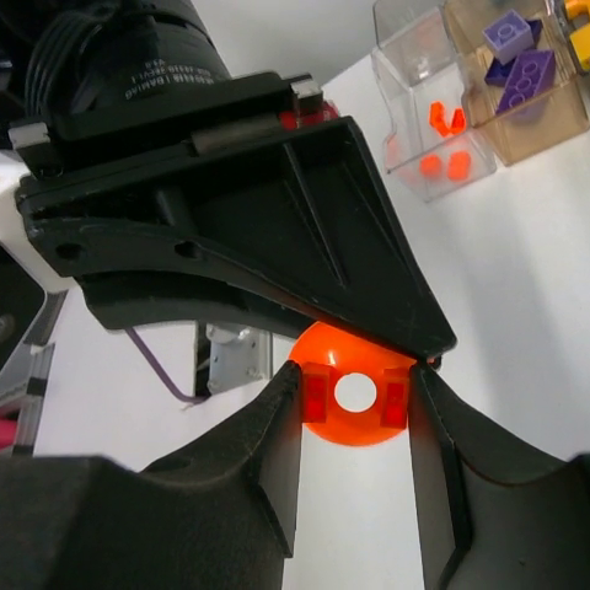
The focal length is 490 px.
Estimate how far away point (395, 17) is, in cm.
50.0
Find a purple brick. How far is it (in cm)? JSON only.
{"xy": [509, 36], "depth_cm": 41.7}
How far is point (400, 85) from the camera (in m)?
0.511
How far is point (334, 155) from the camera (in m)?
0.161
